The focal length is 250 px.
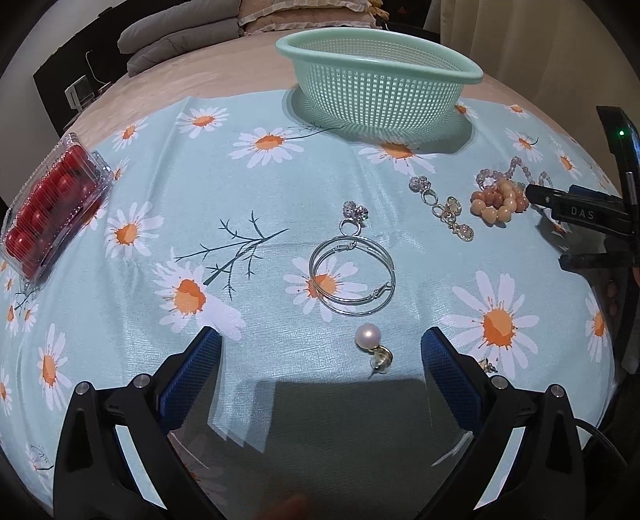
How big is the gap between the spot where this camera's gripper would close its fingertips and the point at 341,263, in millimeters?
35

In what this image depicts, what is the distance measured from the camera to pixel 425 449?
7.9cm

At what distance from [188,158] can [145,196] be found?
50 millimetres

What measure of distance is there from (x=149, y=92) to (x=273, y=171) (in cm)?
49.4

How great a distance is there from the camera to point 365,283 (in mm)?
125

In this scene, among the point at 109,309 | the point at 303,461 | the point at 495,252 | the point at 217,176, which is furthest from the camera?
the point at 217,176

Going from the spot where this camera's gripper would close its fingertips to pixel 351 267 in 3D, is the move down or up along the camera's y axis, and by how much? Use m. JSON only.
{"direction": "up", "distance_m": 0.031}

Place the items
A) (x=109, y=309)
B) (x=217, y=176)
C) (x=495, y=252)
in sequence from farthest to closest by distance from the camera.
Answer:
(x=217, y=176)
(x=495, y=252)
(x=109, y=309)

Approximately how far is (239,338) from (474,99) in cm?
42.1

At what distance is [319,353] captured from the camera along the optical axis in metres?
0.105

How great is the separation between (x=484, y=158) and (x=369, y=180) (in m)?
0.135

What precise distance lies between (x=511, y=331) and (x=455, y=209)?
92mm

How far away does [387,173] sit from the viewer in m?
0.167

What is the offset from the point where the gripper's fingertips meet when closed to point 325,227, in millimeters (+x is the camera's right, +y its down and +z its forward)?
(4, -54, 12)

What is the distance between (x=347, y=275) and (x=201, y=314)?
0.078 m

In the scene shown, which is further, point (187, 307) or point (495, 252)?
point (495, 252)

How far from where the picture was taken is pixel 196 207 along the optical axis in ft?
0.486

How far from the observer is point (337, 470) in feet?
0.251

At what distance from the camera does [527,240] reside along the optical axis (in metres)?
0.139

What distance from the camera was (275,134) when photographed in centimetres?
19.0

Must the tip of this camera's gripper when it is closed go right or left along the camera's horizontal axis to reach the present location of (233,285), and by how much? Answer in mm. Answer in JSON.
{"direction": "left", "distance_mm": 44}

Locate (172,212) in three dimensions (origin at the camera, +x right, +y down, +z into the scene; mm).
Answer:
(-101, -33, 146)

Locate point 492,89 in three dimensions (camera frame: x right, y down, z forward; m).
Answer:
(0.366, -0.361, 0.327)

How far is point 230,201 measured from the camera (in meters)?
0.151

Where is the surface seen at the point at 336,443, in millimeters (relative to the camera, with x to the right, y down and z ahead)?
(7, 77, 83)

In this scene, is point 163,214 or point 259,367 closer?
point 259,367

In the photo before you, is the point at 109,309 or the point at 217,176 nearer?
the point at 109,309
